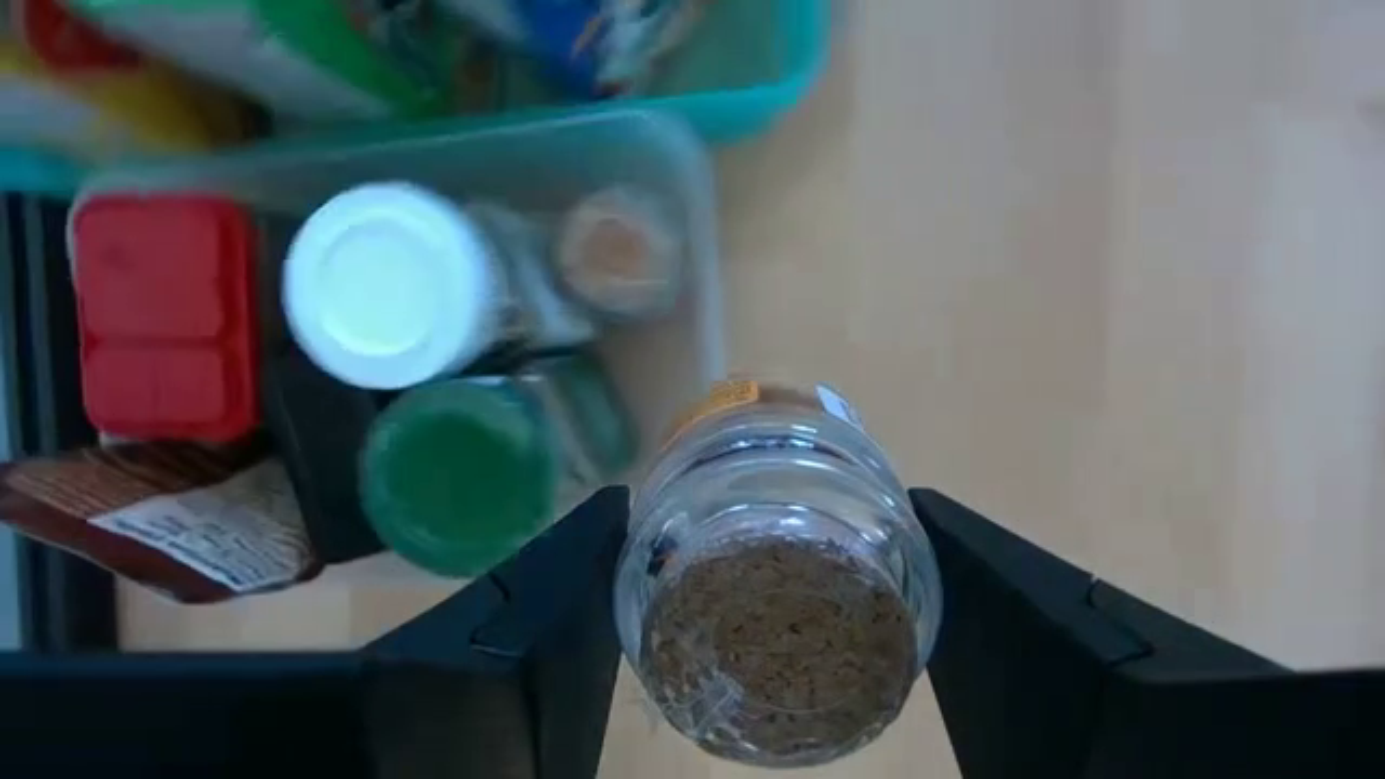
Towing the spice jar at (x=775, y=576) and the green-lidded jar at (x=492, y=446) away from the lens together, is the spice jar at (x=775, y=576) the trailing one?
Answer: yes
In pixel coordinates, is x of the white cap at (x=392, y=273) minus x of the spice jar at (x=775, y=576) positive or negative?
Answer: negative
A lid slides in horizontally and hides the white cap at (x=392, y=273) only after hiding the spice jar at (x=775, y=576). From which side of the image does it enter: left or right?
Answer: right
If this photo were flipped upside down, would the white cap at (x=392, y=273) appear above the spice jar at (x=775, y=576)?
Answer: no
